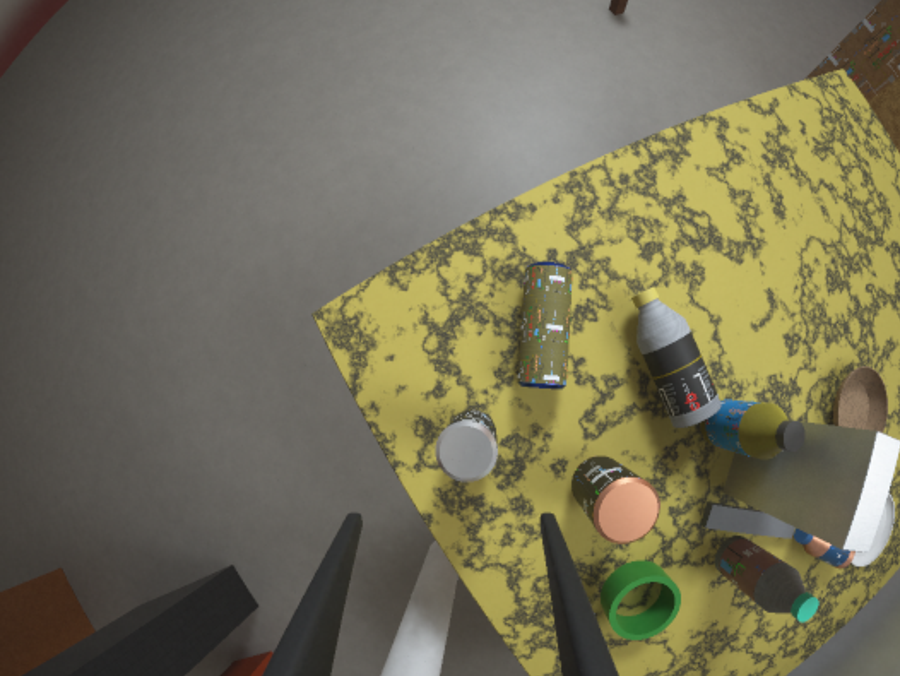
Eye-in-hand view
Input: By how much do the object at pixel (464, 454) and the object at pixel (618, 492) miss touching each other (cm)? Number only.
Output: 10
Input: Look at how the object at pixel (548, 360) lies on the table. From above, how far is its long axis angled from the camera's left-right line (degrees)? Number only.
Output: 85
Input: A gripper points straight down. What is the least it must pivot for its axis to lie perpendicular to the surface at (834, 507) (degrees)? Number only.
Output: 90
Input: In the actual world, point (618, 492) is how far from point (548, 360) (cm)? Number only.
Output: 15
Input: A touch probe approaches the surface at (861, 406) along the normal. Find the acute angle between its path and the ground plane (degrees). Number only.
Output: 88
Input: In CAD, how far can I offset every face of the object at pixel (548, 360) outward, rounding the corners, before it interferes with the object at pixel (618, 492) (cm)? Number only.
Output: 9
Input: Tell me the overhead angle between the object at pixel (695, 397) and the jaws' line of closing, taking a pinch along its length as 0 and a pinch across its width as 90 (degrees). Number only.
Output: 65
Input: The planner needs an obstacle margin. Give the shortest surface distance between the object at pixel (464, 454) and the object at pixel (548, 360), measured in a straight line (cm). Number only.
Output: 5
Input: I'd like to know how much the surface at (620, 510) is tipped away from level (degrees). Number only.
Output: 0
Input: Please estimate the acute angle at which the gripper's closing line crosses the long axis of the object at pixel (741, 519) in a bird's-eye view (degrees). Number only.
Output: 15
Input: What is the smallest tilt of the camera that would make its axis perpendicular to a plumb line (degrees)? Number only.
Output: 82
